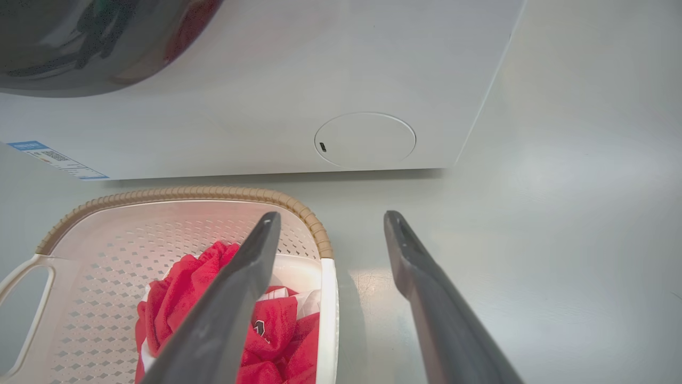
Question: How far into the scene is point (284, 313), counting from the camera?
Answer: 24.5 cm or so.

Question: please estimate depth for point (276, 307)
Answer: It's roughly 24.5 cm from the lens.

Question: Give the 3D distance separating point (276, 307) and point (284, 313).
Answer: About 0.9 cm.

